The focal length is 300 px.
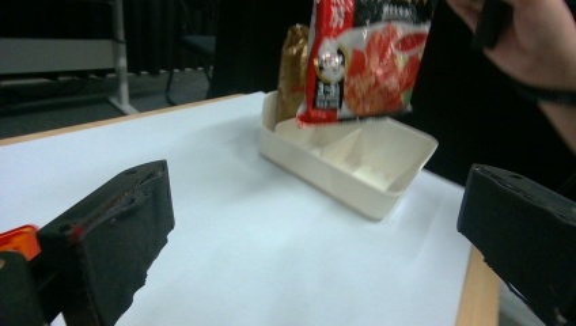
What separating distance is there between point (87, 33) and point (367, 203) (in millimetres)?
1887

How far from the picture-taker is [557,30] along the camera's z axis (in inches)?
11.63

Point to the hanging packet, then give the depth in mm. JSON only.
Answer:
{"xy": [367, 61], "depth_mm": 311}

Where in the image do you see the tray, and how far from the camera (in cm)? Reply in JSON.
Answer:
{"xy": [326, 184], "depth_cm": 40.1}

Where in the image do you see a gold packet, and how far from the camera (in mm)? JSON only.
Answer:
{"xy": [292, 67], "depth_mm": 424}

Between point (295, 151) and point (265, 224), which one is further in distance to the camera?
point (295, 151)

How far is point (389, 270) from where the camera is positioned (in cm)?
32.1

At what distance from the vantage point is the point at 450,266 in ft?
1.144

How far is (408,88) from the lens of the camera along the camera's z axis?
344mm

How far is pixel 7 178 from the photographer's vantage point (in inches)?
12.10

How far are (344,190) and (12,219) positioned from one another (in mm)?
348

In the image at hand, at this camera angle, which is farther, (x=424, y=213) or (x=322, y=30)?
(x=424, y=213)

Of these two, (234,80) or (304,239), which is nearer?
(304,239)

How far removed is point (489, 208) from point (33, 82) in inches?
93.68

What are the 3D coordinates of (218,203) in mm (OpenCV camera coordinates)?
(-83, 47, 350)

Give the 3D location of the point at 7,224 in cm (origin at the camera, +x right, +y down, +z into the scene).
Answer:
(-25.2, 5.5, 26.3)

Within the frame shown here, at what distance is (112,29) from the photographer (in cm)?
166.5

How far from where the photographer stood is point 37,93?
1696 millimetres

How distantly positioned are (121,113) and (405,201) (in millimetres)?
1771

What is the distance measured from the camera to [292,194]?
1.300 feet
